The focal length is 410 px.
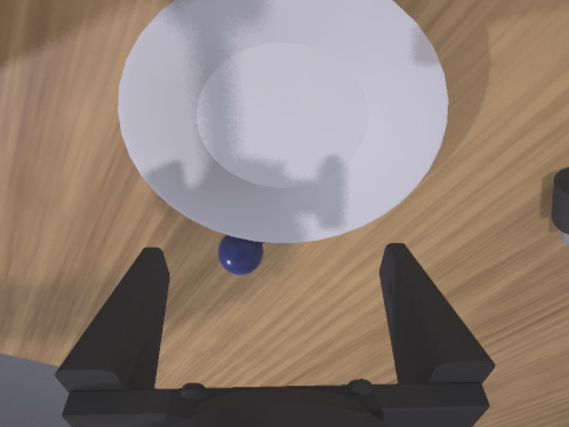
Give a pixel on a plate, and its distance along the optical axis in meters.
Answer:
(283, 104), 0.191 meters

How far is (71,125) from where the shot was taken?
0.20 metres

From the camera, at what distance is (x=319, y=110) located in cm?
19.3

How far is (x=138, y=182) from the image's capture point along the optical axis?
23.3cm

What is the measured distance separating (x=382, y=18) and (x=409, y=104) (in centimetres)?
4.3

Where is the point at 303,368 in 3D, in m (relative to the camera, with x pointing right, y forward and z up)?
(0.018, 0.410, -0.150)

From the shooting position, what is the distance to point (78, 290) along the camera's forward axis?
313mm

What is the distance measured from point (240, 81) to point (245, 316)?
0.21m

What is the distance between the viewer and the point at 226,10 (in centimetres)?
15.1

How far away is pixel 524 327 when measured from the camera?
34.9 cm

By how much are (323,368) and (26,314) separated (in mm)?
267

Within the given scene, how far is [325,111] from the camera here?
7.63 inches

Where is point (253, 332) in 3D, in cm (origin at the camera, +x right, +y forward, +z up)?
(-2.6, 35.8, -10.1)

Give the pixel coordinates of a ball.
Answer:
(239,255)

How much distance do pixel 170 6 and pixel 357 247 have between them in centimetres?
18.4

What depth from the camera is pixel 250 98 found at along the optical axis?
0.619ft
